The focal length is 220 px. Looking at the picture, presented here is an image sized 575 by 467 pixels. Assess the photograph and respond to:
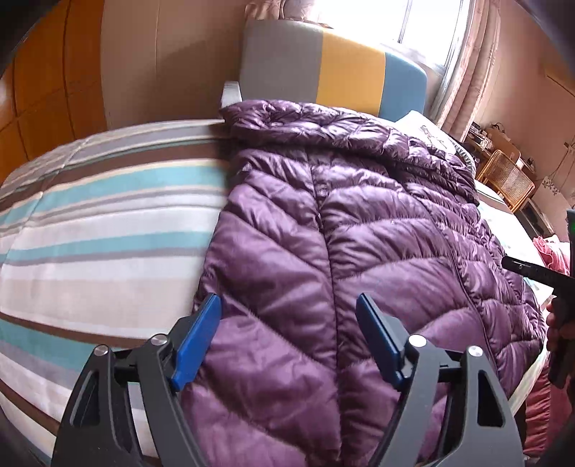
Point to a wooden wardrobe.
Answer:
[32, 90]

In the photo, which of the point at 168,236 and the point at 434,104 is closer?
the point at 168,236

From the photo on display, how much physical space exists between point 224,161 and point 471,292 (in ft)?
1.052

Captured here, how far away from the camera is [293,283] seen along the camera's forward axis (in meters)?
0.135

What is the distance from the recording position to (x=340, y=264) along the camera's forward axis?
156 millimetres

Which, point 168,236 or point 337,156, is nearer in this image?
point 168,236

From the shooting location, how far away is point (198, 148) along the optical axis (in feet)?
0.928

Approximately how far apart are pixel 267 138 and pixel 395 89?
1.207m

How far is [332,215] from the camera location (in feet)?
0.626

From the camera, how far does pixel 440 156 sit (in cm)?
35.2

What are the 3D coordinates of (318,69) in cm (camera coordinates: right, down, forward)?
(16.2, -82.9, 83.0)

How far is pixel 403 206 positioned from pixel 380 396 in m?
0.195

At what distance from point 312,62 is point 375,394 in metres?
1.177

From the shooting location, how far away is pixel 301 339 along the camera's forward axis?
0.116 metres

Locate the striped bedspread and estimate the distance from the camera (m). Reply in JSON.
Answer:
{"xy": [108, 222], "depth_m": 0.171}

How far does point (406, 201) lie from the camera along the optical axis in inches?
8.96

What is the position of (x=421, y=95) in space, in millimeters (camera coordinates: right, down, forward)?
(866, -928, 983)

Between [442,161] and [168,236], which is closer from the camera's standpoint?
[168,236]

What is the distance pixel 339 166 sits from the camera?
251 mm
